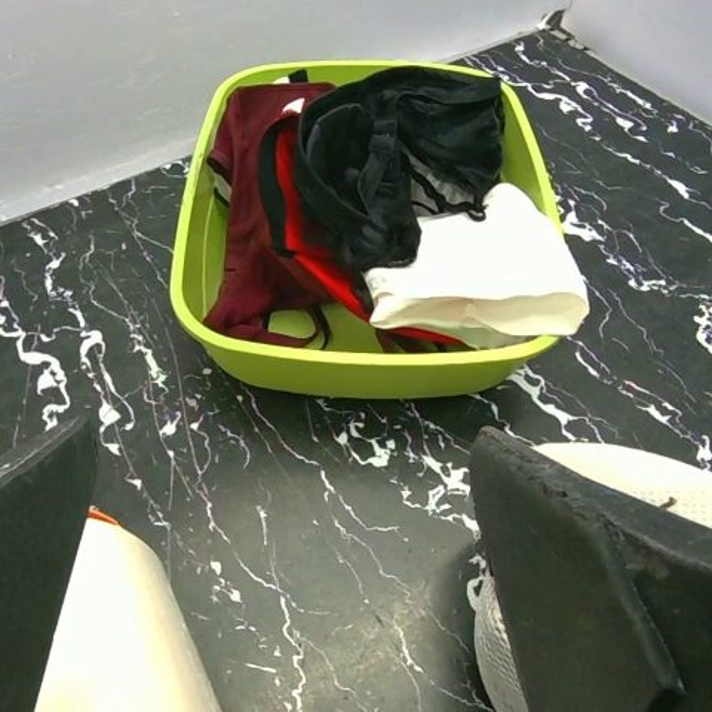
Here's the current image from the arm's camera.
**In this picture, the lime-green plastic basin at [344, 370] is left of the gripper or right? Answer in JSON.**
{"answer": "right"}

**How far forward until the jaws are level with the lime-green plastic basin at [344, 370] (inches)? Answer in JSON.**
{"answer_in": 7.0}

